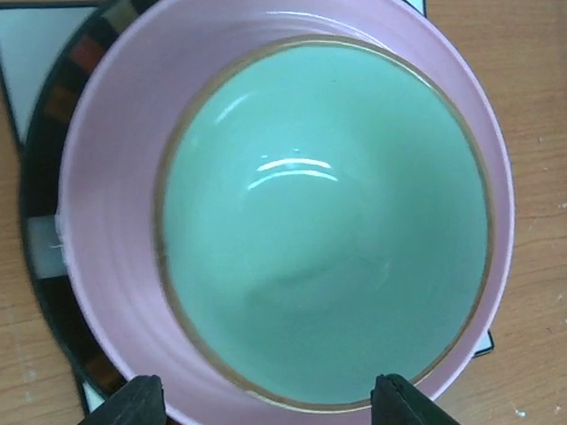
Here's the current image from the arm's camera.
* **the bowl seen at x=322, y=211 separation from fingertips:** 10.2 centimetres
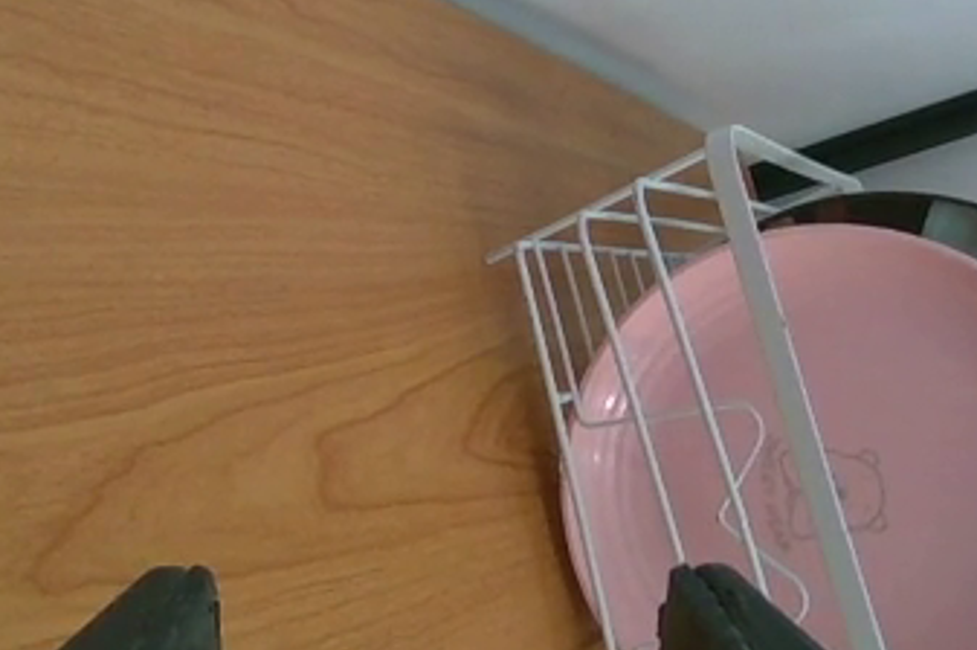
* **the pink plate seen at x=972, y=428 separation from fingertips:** 37.3 centimetres
